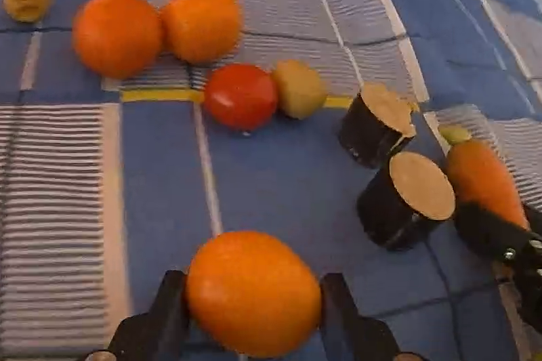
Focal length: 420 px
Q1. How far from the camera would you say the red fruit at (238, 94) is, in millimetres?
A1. 170 millimetres

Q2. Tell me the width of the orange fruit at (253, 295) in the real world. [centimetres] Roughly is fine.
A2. 4 centimetres

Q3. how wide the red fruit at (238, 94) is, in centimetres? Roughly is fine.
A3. 3 centimetres

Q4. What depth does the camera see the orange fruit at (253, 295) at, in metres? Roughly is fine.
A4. 0.11 metres

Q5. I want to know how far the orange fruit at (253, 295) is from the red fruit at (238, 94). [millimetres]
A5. 90 millimetres

